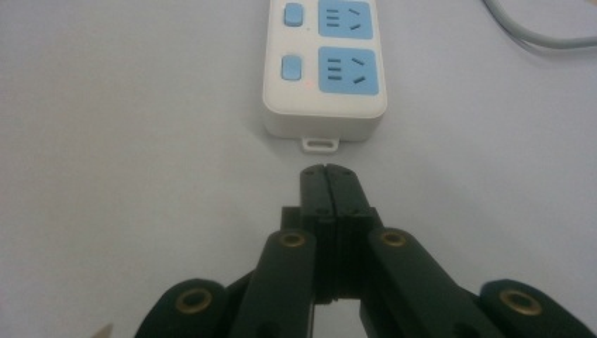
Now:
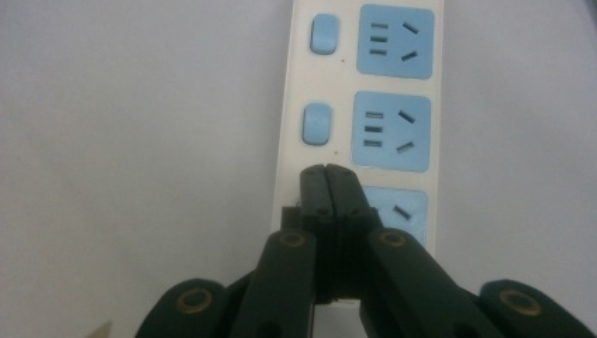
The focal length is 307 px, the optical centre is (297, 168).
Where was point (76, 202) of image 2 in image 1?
[103, 91]
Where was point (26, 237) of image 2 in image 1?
[57, 115]
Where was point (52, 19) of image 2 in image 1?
out of view
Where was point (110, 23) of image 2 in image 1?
out of view
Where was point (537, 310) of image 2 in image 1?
on the gripper
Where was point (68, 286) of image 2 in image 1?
[89, 149]
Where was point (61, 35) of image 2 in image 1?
out of view
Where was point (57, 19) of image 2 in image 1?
out of view
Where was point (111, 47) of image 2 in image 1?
out of view
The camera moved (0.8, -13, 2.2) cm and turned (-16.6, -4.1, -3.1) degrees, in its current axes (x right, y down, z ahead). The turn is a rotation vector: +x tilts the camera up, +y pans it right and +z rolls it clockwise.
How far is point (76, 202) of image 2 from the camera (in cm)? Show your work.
Same point in image 1: (103, 91)
Lens distortion: small
Corrected for the turn = (103, 91) rotated by (16.6, 4.1, 3.1) degrees = (117, -19)
Disparity in y = -19 - 202 = -221 px
Pixels from centre = -19 - 168 = -187 px
Depth = (focal length × move down - pixels from centre × move ahead) / disparity = (307 × (-13) - (-187) × 2.2) / (-221) = (-3991 - (-411.4)) / (-221) = -3579.6 / (-221) = 16.2 cm
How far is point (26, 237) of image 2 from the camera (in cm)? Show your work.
Same point in image 1: (57, 115)
Lens distortion: small
Corrected for the turn = (57, 115) rotated by (16.6, 4.1, 3.1) degrees = (74, 8)
Disparity in y = 8 - 237 = -229 px
Pixels from centre = 8 - 168 = -160 px
Depth = (focal length × move down - pixels from centre × move ahead) / disparity = (307 × (-13) - (-160) × 2.2) / (-229) = (-3991 - (-352)) / (-229) = -3639 / (-229) = 15.9 cm
